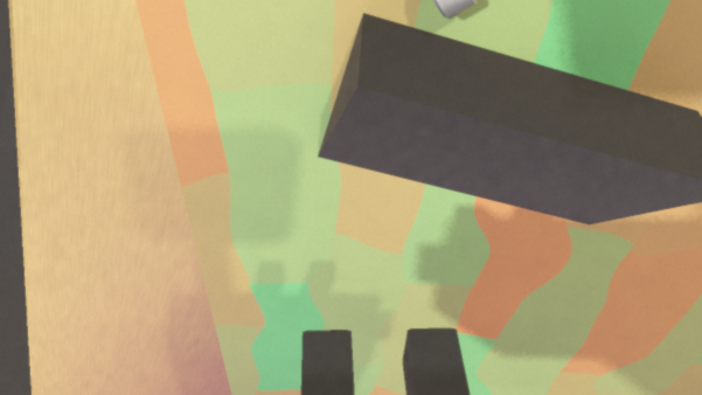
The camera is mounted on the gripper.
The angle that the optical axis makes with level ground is 46°.
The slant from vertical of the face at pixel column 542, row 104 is 0°.
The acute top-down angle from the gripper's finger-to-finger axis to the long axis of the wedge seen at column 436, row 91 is 15°.
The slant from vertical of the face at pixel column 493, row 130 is 57°.
